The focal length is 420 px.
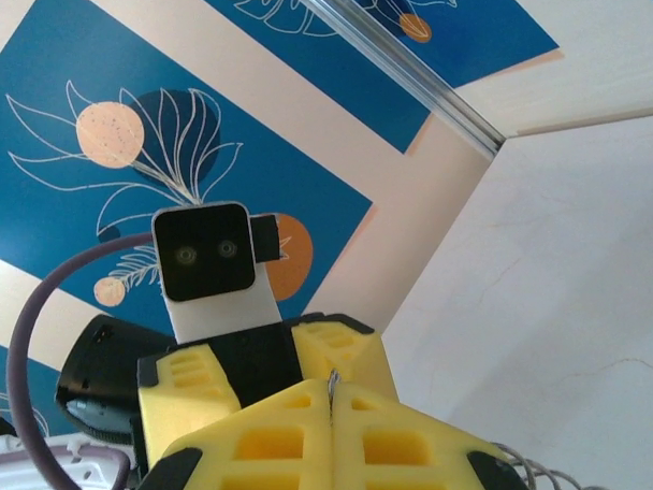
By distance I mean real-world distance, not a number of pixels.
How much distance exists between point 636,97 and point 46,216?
2.809 ft

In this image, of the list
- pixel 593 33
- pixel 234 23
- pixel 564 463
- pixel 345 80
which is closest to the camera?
pixel 564 463

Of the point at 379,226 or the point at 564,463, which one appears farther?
the point at 379,226

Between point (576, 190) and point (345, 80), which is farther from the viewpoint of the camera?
point (345, 80)

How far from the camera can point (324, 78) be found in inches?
29.38

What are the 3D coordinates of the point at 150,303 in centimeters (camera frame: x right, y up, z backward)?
(-30.0, -10.0, -71.9)

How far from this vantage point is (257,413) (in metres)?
0.074

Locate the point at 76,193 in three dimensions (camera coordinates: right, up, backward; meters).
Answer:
(-0.398, 0.081, -0.671)

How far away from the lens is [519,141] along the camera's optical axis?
2.430 ft

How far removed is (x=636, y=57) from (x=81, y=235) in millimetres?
802

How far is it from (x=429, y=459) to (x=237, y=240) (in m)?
0.149

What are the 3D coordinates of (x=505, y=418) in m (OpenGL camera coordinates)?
(0.196, -0.190, -0.455)

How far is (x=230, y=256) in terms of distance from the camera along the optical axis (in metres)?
0.197

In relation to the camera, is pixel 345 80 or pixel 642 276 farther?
pixel 345 80

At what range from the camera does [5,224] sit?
2.137ft

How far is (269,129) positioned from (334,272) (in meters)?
0.283

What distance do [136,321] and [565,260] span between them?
65.9 cm

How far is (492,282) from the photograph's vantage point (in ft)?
1.955

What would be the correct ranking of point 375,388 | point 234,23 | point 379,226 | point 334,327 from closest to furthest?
point 375,388
point 334,327
point 234,23
point 379,226

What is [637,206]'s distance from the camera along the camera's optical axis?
46.2 cm

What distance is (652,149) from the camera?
1.598ft

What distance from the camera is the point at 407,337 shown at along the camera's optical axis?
0.695 meters

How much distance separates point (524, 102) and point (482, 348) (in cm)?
40.6
